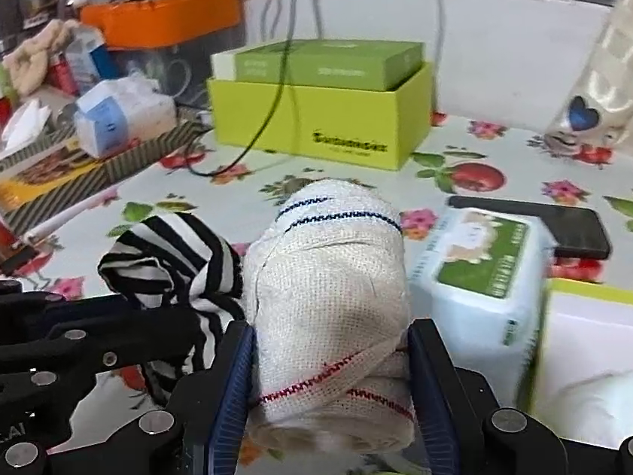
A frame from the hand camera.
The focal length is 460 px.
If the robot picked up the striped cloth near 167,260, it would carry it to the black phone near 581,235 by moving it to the right in the frame.
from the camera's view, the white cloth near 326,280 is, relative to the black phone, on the left.
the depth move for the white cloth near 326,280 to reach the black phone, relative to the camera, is farther
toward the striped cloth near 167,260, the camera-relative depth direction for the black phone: closer
